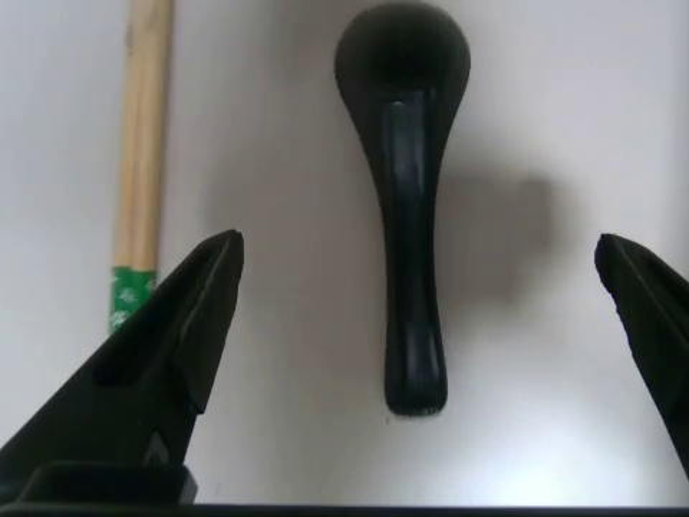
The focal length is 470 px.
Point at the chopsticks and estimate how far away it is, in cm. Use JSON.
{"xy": [144, 158], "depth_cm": 16.2}
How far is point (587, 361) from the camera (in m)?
0.178
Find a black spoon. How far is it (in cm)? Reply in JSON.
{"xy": [408, 216], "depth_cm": 15.5}
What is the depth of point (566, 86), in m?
0.168
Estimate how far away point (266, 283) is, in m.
0.173
